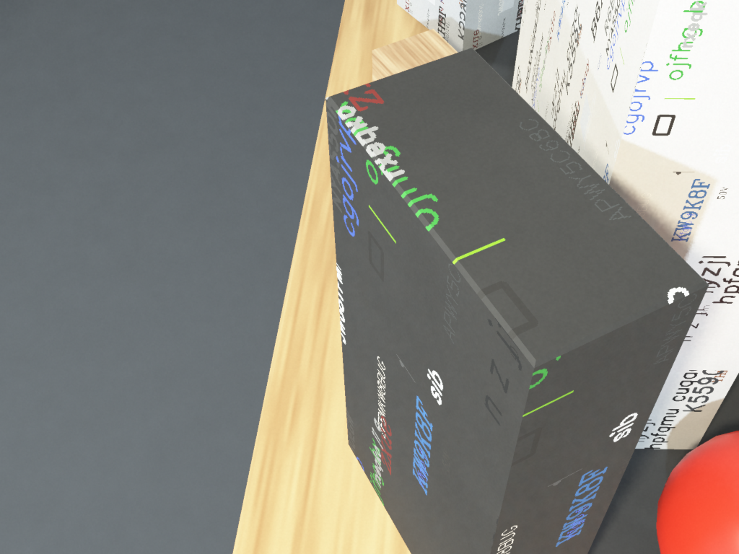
Okay, the box at pixel x=491, y=313 versus the point at x=438, y=439: which one's closer to the camera?
The box at pixel x=491, y=313
What distance is the point at x=346, y=237 from the camera at? I need it in centimetres.
22.0cm
distance camera the point at x=198, y=434
I need it in centimetres.
133.1cm
how far is the box at pixel x=491, y=313 from the point at x=383, y=370 in real life
I need it in centimetres.
8.3cm
Is the point at x=346, y=368 farther from the camera than the point at x=392, y=211, or is it the other way around?
The point at x=346, y=368
